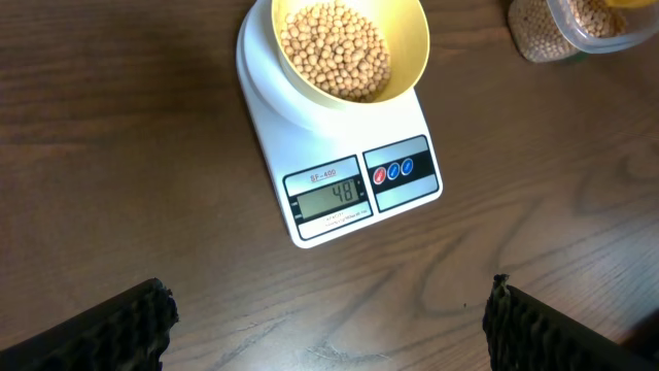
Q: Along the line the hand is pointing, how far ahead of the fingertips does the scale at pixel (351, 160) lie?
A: Roughly 19.6 centimetres ahead of the tips.
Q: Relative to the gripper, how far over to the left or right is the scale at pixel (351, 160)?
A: Approximately 1.7 centimetres to the right.
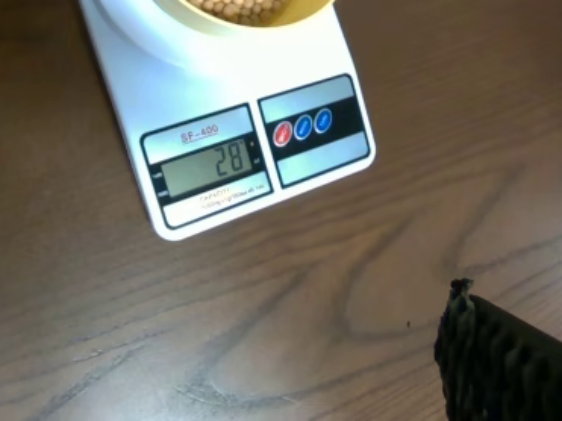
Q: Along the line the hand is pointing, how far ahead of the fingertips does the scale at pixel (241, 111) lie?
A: Roughly 19.6 centimetres ahead of the tips.
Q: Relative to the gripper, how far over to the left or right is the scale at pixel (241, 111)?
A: Approximately 1.7 centimetres to the right.
